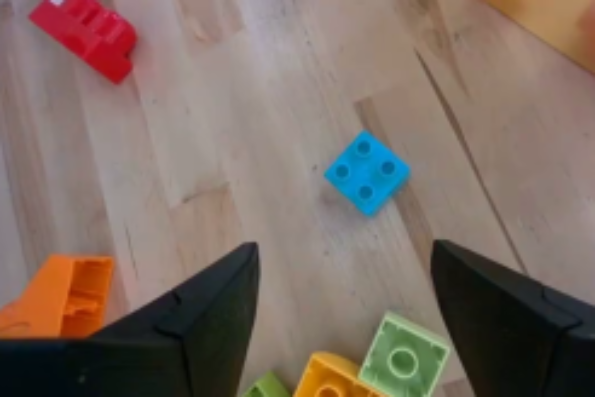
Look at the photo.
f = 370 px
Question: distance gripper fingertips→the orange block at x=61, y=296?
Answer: Close to 189 mm.

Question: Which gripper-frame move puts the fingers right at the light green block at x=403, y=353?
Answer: Looks like 30 mm right, 70 mm down and 37 mm forward.

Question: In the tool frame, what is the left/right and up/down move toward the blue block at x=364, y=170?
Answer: The move is 13 mm right and 4 mm up.

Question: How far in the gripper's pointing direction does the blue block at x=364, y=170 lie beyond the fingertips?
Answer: Something like 83 mm.

